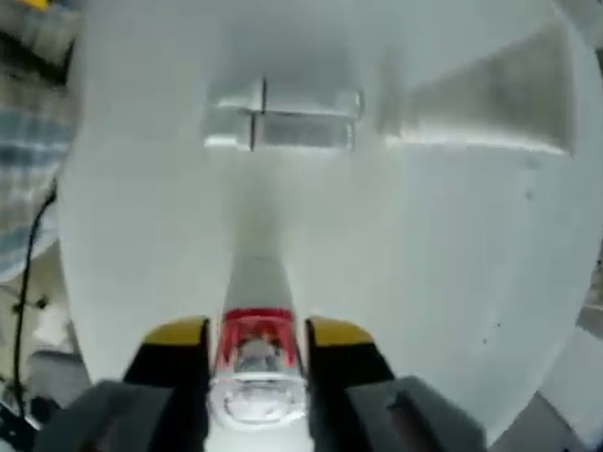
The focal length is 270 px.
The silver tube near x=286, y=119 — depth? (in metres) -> 0.192 m
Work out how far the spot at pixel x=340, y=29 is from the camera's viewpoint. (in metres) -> 0.205 m
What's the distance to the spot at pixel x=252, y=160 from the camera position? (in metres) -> 0.223 m
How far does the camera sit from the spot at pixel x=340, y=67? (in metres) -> 0.214 m
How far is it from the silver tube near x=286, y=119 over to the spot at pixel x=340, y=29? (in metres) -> 0.117 m
